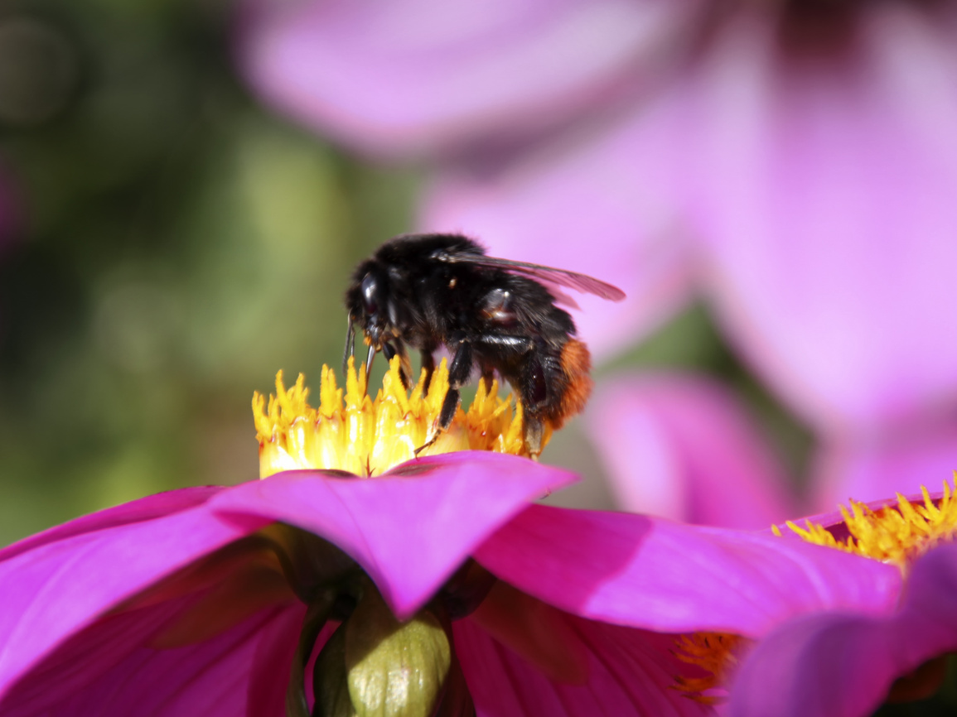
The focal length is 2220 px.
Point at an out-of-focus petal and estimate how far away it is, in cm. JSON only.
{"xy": [853, 219], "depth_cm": 19.1}
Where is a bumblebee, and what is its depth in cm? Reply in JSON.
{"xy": [476, 322], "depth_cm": 16.0}
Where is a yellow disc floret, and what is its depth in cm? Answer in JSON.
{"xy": [375, 423], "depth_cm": 13.2}
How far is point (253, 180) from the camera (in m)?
0.23
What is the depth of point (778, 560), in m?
0.11
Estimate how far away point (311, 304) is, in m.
0.24
